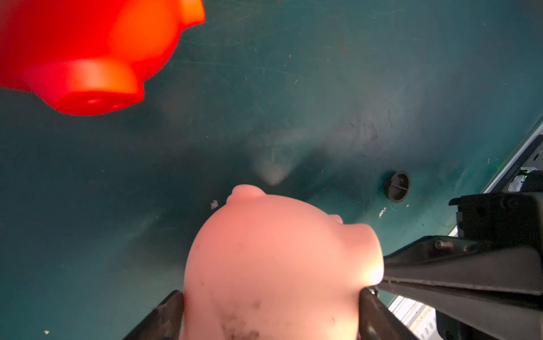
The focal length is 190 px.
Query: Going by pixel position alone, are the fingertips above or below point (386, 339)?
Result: Above
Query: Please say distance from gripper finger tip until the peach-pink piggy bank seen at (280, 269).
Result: 18 millimetres
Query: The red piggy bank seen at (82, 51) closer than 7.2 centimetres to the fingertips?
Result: No
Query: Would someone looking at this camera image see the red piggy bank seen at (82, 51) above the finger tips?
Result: Yes
